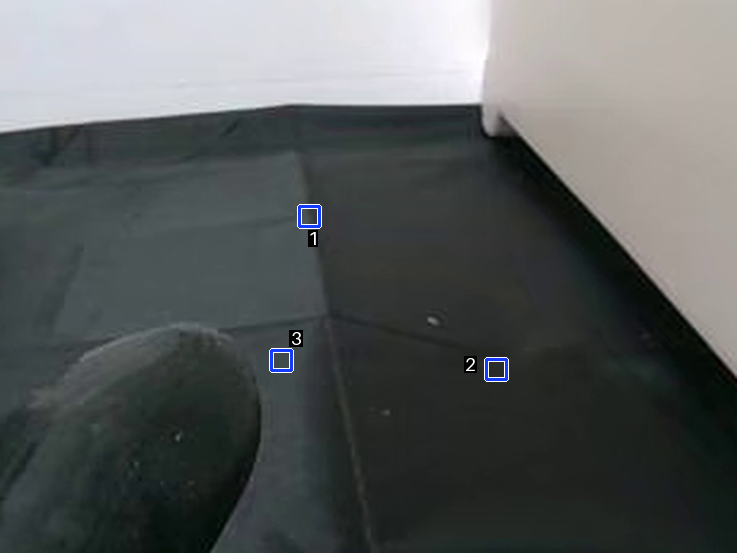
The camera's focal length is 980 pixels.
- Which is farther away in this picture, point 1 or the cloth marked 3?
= point 1
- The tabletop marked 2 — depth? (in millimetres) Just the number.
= 297
